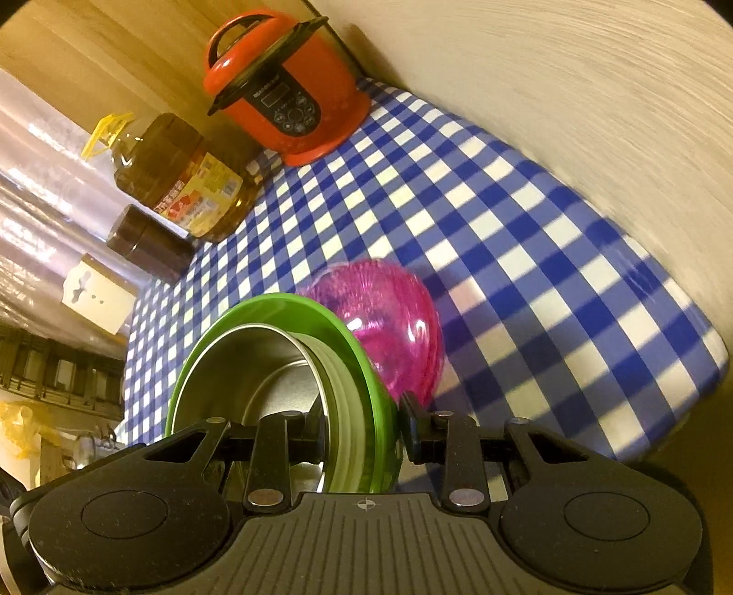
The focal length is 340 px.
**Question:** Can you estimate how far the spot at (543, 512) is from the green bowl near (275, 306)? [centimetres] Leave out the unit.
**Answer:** 13.8

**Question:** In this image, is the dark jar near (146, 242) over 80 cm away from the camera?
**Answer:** no

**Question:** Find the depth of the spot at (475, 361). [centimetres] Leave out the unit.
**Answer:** 27.3

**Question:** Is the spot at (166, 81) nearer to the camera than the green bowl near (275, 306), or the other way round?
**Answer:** green bowl near (275, 306)

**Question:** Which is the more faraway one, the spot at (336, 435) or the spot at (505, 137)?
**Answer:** spot at (505, 137)

